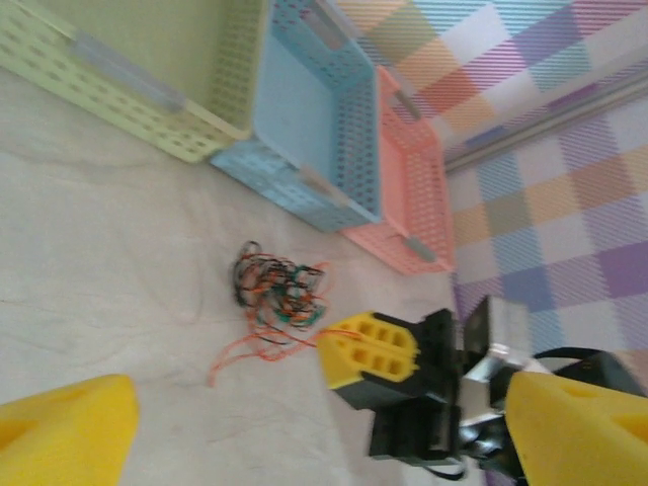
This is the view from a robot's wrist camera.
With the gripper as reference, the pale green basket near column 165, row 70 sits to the left.
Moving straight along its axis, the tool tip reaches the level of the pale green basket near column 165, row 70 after 0.37 meters.
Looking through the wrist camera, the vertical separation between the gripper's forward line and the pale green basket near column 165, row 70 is 0.06 meters up.
